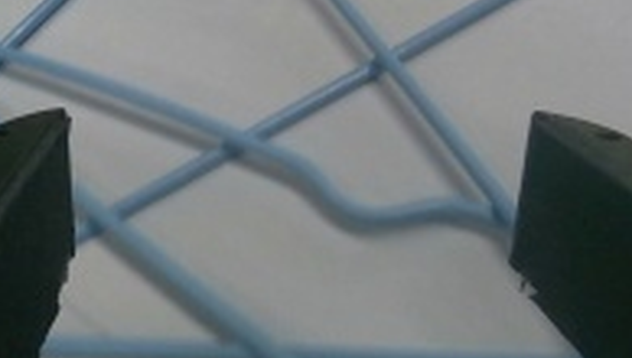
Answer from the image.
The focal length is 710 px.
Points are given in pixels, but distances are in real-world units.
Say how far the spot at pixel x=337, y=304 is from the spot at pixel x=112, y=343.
About 0.057 metres, straight-line.
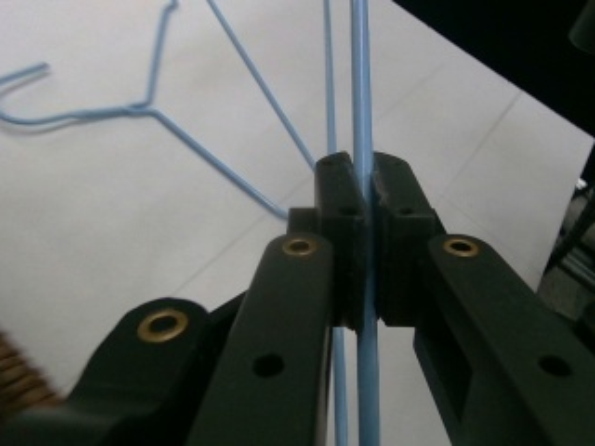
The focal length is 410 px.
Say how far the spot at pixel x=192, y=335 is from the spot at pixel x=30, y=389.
About 0.072 metres, straight-line.
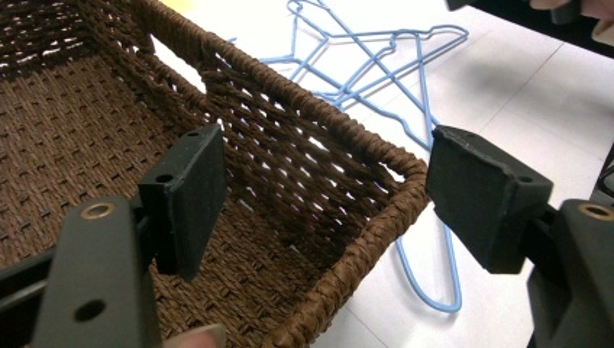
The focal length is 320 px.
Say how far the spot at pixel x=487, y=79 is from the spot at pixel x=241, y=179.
About 0.347 metres, straight-line.
